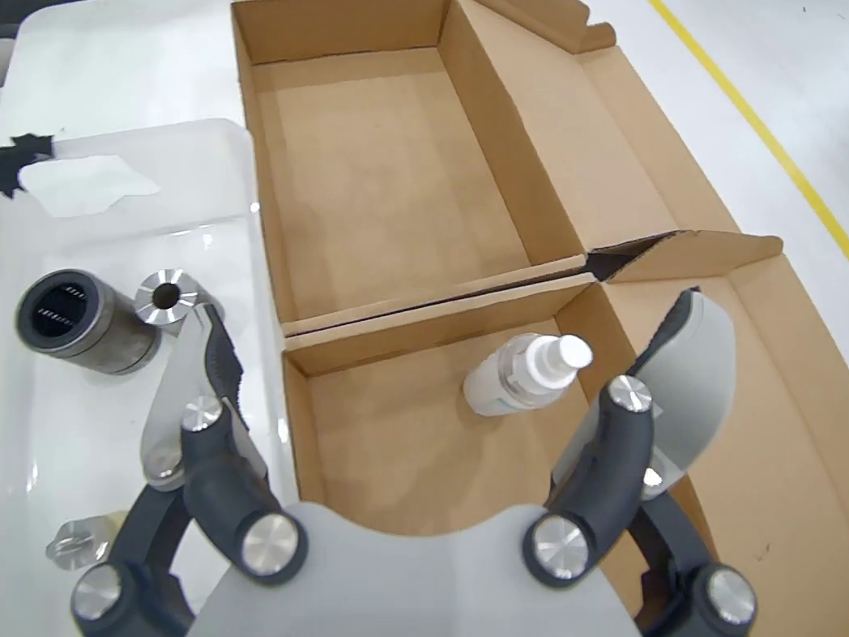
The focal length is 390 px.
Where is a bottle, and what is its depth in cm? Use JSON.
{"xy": [527, 372], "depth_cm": 18.8}
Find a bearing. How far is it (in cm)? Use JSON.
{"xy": [83, 326], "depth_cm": 21.2}
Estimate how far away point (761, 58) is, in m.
1.722
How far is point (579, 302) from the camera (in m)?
0.288
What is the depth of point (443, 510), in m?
0.257
